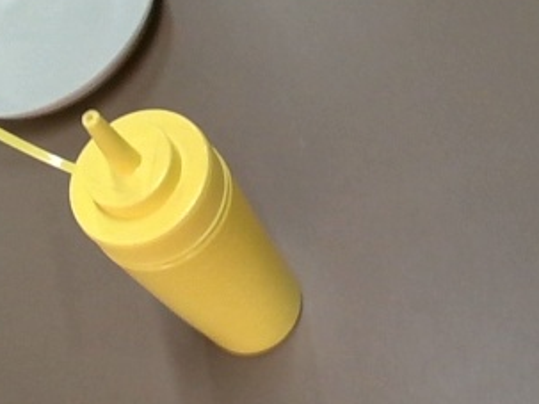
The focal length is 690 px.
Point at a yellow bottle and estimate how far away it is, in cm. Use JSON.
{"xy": [157, 200], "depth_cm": 25.9}
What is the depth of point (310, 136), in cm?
44.5
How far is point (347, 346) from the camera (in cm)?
39.2
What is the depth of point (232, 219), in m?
0.287
